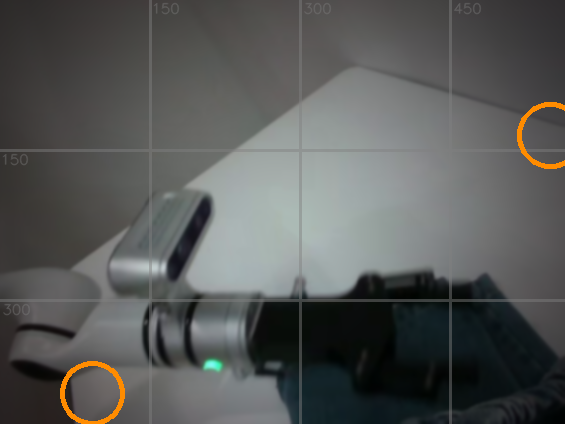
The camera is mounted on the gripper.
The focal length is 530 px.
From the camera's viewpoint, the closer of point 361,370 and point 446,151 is point 361,370.
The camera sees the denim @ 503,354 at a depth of thirty-nine centimetres.
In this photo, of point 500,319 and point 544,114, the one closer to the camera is point 500,319.
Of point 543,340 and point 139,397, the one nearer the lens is point 543,340.
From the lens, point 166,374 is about fifty-five centimetres away.
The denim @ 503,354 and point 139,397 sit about thirty-six centimetres from each other.
